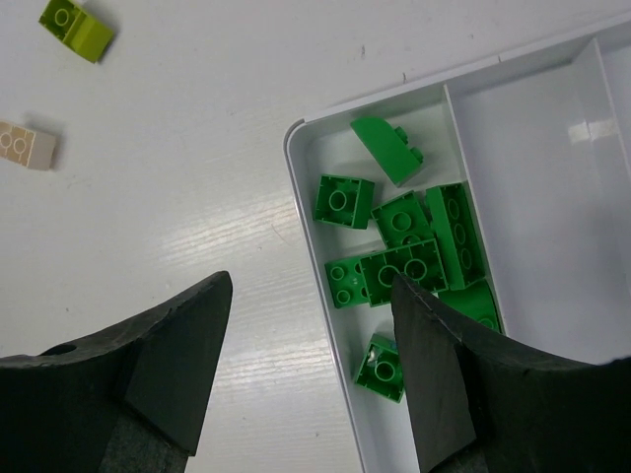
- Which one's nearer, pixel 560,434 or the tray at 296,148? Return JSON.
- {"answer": "pixel 560,434"}
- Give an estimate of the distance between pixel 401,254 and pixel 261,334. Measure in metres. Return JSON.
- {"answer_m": 0.130}
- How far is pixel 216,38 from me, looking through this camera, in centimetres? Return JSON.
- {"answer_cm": 29.6}
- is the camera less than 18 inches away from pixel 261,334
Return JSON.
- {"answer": true}
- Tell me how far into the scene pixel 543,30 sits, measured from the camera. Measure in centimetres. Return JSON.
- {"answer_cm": 24.4}
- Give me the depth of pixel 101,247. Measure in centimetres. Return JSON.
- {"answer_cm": 32.9}
